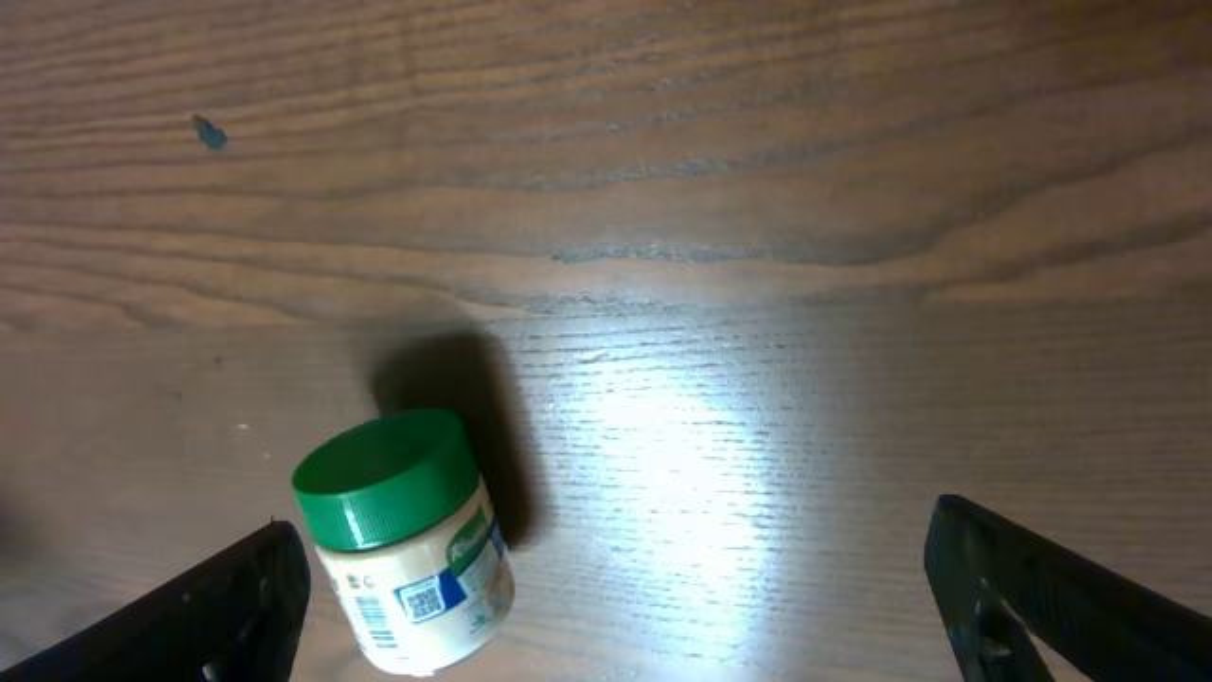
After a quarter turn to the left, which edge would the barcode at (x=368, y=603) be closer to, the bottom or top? Bottom
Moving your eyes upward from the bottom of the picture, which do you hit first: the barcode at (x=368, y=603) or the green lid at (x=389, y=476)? The barcode
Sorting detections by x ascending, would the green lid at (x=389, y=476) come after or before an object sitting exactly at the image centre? Before
